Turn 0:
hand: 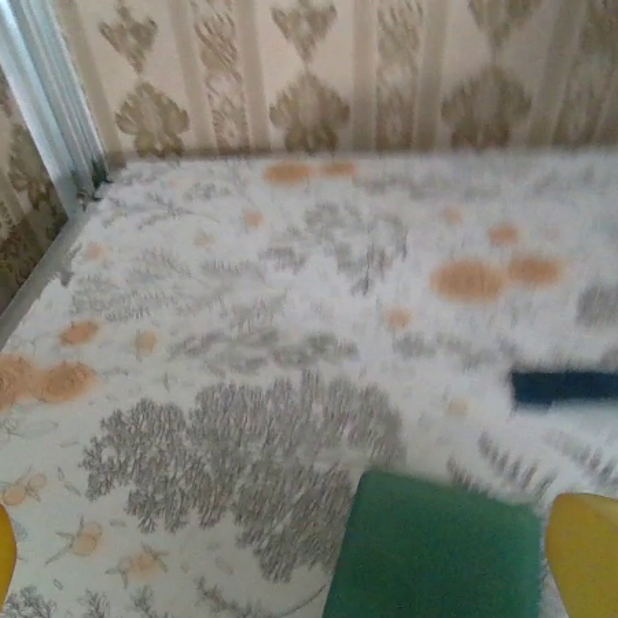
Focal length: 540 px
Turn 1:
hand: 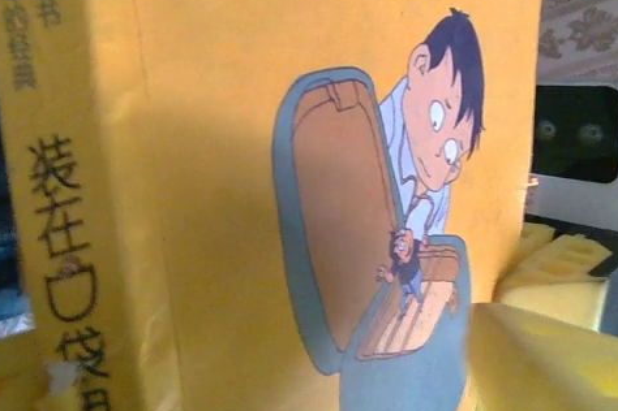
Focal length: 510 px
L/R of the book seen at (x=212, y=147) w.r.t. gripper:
left
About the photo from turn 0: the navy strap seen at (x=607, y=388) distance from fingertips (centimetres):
22.9
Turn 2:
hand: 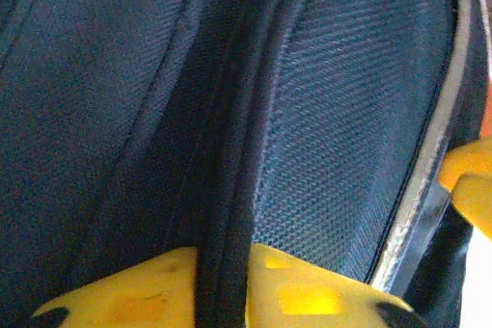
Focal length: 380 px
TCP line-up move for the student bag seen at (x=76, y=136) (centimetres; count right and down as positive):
(-3.5, -3.0)
